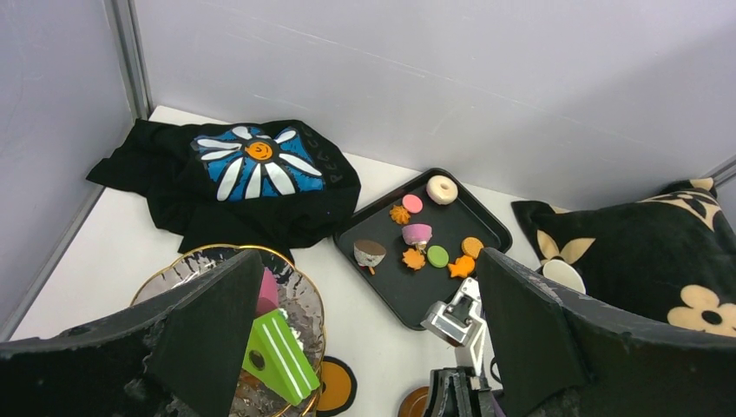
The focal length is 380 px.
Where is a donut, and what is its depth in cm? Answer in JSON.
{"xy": [440, 186], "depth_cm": 79.6}
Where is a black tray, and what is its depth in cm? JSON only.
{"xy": [410, 290], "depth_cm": 66.8}
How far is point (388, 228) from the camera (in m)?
0.733
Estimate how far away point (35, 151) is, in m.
0.481
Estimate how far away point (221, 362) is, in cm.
10.9
